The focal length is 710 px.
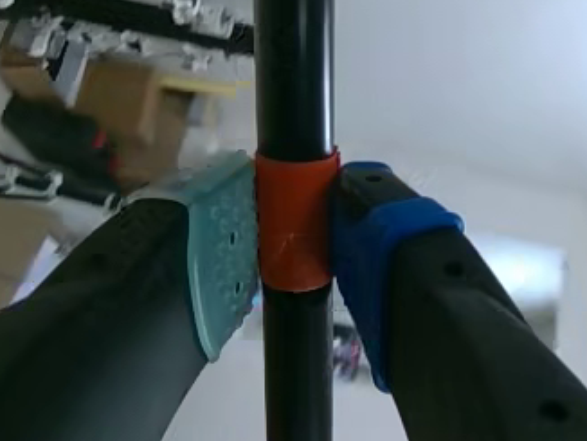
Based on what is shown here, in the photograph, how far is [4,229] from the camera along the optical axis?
1983 mm

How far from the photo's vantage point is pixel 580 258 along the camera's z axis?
2.406 metres

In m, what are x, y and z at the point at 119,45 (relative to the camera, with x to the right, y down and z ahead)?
(-0.465, -0.472, 1.914)

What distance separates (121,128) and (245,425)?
39.70 inches

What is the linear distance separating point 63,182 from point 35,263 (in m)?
0.428

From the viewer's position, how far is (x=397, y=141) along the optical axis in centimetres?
239.3

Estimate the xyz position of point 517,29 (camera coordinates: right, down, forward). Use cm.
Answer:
(55.0, -46.8, 165.8)

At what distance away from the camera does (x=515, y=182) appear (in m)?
2.461

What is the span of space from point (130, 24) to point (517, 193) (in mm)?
1446

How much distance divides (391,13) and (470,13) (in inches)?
8.00

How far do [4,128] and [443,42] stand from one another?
1279mm

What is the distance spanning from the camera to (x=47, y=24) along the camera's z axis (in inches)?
73.35

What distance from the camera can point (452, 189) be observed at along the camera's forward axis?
8.079 ft

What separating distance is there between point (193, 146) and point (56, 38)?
22.02 inches

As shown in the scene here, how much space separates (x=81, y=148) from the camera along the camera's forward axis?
6.907ft

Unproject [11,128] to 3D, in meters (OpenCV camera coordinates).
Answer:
(-0.813, -0.270, 2.106)

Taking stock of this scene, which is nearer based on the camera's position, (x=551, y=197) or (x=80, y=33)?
(x=80, y=33)

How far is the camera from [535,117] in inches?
79.27

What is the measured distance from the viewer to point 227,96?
7.841 ft
